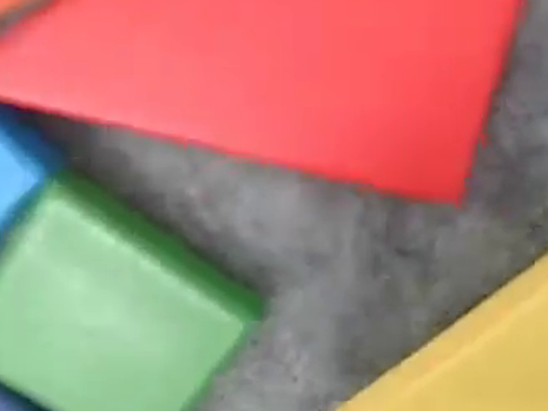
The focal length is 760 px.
Looking at the gripper camera image, is the green square narrower than 5 cm?
A: No
B: Yes

B

To place the green square at the red triangle, which direction across the image would it travel, left or right?
A: right
B: left

A

If the red triangle were slid to the green square, which way would it move in the image, down or up?
A: down
B: up

A

